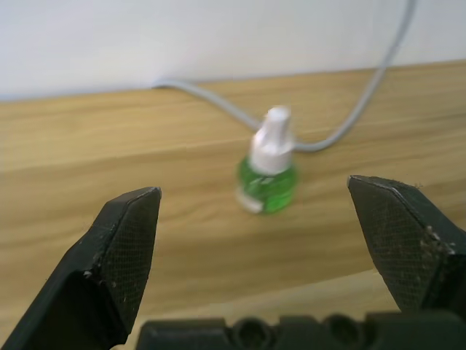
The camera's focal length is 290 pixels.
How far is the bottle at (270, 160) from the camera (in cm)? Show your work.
Real size ≈ 3.2 cm
Opposite edges: (242, 160), (292, 160)
Size in pixels = 292 - 242 = 50 px
Depth = focal length · real size / size in pixels = 290 · 3.2 / 50 = 18.6 cm
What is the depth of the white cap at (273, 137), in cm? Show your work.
Real size ≈ 4.1 cm
Opposite edges: (268, 174), (278, 106)
Size in pixels = √((278 - 268)² + (174 - 106)²) = 69 px
Depth = focal length · real size / size in pixels = 290 · 4.1 / 69 = 17.2 cm
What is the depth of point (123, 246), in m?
0.07
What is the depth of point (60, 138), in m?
0.25
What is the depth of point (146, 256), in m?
0.08
